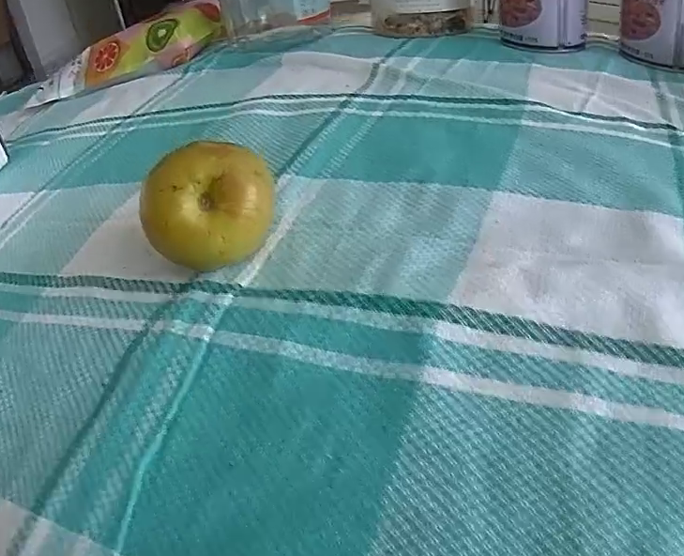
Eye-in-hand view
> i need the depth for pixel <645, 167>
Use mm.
about 229 mm
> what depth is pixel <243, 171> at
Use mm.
about 199 mm
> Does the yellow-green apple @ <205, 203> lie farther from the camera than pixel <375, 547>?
yes
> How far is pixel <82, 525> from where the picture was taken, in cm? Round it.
about 14 cm
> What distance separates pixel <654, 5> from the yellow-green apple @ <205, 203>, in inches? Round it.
about 13 in
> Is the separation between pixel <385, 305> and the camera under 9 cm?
no
